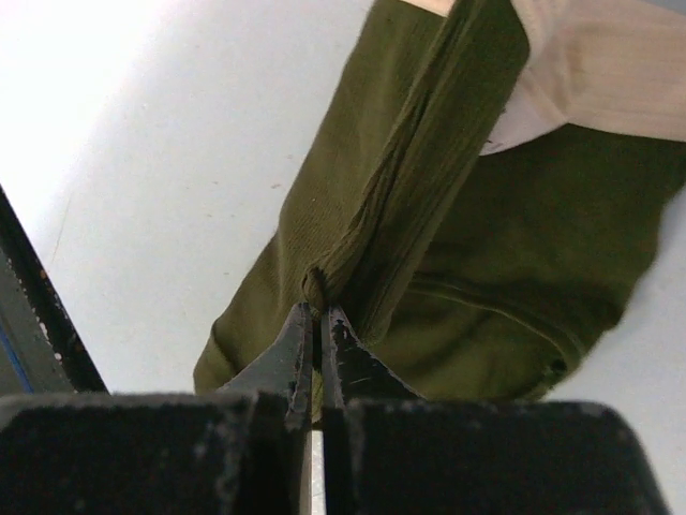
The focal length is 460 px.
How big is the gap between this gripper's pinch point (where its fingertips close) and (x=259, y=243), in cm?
11.7

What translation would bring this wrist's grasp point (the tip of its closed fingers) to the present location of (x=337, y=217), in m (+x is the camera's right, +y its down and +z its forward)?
(0.005, -0.036, 0.060)

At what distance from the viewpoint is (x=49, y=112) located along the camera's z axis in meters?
0.32

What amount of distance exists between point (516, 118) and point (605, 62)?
33 millimetres

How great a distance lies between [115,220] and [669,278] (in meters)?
0.31

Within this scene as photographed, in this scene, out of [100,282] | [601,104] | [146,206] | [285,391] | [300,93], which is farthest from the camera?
[100,282]

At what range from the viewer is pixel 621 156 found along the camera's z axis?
17.2cm

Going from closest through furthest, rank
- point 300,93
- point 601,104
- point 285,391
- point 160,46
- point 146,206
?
1. point 285,391
2. point 601,104
3. point 300,93
4. point 160,46
5. point 146,206

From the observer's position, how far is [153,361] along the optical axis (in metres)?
0.31

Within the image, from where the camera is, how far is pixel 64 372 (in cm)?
35.7

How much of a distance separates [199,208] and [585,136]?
20.2cm

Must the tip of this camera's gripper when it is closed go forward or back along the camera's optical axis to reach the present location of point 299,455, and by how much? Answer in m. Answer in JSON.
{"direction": "back", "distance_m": 0.100}

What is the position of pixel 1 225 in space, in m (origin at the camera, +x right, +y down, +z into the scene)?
(-0.297, -0.028, 0.383)

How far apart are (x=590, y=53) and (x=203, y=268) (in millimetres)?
221

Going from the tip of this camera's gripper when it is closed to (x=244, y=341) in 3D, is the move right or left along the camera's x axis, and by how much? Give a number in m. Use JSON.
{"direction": "left", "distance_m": 0.049}

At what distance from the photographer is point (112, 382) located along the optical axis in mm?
336

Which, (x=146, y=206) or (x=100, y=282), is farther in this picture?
(x=100, y=282)

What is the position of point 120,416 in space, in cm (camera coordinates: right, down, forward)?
(-1.6, 1.2, 3.3)

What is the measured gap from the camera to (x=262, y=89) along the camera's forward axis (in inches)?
9.49

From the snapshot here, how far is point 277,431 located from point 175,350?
0.927ft

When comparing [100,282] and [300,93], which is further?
[100,282]

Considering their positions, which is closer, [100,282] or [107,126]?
[107,126]

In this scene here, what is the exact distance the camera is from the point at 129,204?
30.0 centimetres

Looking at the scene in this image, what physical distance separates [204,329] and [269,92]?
0.15m

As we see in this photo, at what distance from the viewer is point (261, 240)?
0.838 feet

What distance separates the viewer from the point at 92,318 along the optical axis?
0.34 m

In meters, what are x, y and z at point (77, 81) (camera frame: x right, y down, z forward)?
(-0.182, -0.121, 0.306)
